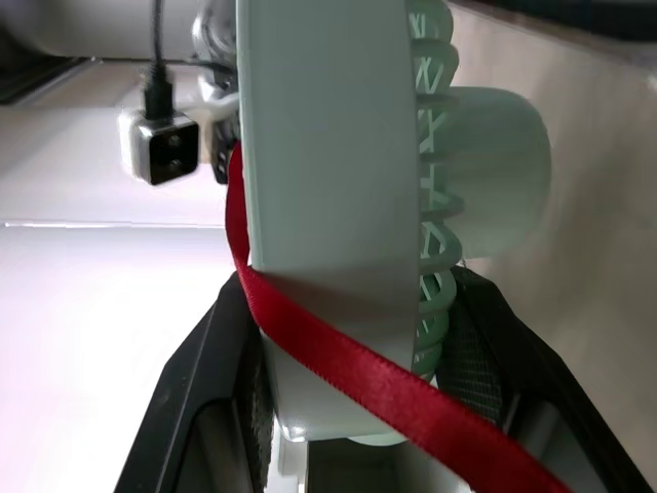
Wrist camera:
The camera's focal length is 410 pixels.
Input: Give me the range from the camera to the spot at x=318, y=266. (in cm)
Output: Around 6.1 cm.
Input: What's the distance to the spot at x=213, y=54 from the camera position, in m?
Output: Around 0.301 m.
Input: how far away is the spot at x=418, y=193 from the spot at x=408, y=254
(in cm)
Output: Around 0.9 cm.
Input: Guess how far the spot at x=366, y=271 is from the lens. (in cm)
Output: Around 6.1 cm.
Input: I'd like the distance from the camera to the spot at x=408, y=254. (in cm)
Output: Around 6.1 cm.
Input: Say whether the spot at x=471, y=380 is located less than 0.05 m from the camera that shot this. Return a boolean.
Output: False
